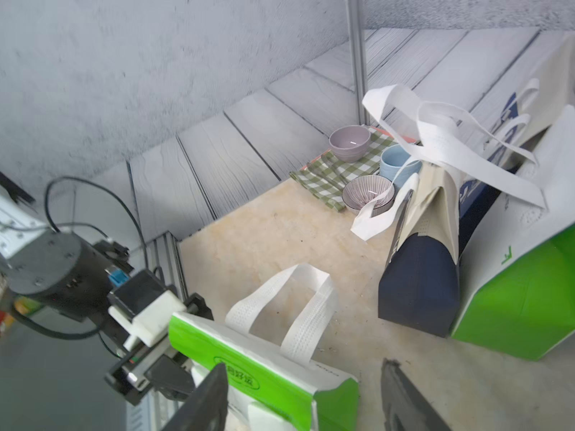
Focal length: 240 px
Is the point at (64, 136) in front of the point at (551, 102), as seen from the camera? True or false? False.
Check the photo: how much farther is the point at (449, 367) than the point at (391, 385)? About 9.3 inches further away.
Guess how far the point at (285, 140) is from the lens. Roughly 28.5 inches.
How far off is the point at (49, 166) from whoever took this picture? Its depth is about 21.4 inches.
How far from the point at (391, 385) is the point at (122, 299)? 8.3 inches or so.
